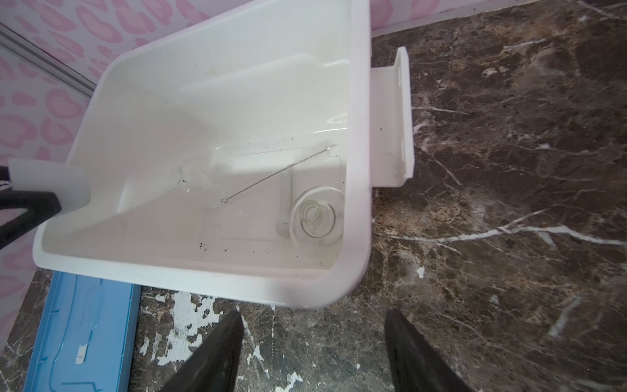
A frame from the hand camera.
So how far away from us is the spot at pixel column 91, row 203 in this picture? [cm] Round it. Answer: 25 cm
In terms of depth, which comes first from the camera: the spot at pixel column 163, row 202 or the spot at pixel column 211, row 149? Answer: The spot at pixel column 163, row 202
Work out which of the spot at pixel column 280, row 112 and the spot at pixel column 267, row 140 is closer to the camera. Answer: The spot at pixel column 280, row 112
